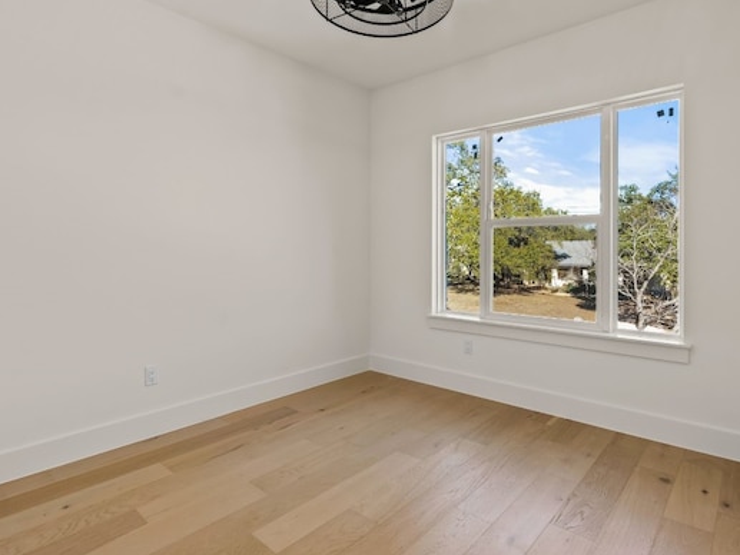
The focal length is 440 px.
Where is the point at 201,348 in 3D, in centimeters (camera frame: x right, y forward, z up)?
(-113, 308, -48)

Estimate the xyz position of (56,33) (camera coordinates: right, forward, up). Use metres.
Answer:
(-1.65, 2.43, 1.30)

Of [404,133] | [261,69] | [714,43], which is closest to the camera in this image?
[714,43]

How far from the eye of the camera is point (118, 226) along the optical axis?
267 centimetres

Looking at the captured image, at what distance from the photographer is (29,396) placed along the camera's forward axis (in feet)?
7.97

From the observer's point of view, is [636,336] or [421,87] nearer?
[636,336]

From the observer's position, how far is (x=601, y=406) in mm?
2786

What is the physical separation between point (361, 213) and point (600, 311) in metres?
2.21

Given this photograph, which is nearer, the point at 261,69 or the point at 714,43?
the point at 714,43

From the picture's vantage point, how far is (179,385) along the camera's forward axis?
9.80 feet

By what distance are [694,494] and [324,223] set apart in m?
3.03

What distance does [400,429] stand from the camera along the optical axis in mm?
2858

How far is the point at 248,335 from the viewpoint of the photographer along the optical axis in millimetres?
3327

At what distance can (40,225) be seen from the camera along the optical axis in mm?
2415

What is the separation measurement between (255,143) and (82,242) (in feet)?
4.33

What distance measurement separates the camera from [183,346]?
299cm

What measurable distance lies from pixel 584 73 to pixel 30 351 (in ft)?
12.0

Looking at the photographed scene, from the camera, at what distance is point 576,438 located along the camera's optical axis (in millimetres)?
2642

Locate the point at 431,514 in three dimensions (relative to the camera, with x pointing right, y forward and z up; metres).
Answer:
(0.28, 1.95, -1.04)

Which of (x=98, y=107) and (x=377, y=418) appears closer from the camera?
(x=98, y=107)

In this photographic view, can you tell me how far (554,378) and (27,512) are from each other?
2.97 meters

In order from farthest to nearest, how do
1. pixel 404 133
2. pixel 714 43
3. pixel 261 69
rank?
pixel 404 133, pixel 261 69, pixel 714 43

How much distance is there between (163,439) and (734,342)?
132 inches
